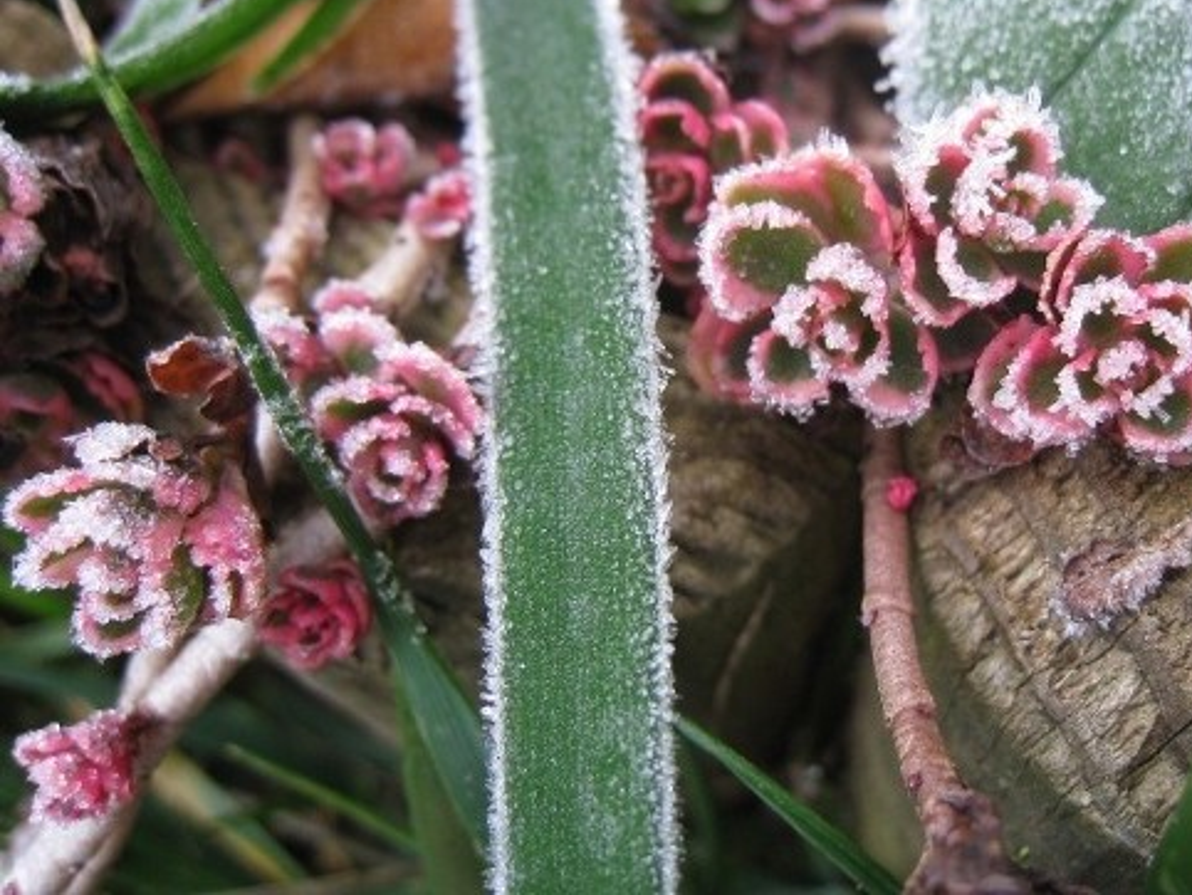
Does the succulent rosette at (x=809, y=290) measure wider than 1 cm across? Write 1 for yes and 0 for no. 1
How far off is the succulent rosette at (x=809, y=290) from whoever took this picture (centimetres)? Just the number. 16
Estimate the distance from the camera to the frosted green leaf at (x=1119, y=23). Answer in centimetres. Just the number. 17
